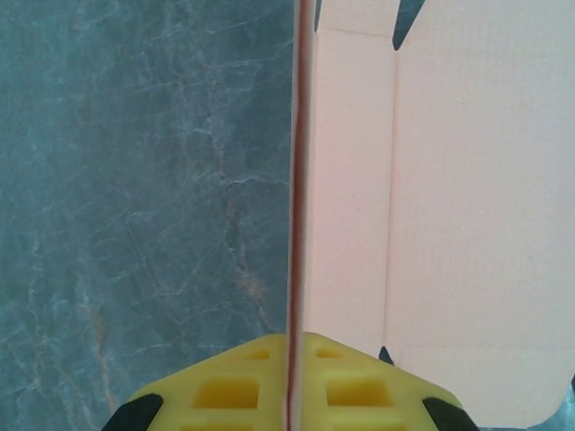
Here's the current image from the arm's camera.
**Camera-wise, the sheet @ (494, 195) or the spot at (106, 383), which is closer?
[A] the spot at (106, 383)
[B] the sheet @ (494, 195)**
[B]

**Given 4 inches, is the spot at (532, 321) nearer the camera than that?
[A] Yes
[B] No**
[B]

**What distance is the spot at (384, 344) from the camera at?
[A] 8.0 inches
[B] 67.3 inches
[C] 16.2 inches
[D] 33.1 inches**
[A]

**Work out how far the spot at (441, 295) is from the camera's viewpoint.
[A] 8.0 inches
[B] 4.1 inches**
[A]

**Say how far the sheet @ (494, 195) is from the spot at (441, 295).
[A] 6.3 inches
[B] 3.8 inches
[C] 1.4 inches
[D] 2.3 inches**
[D]

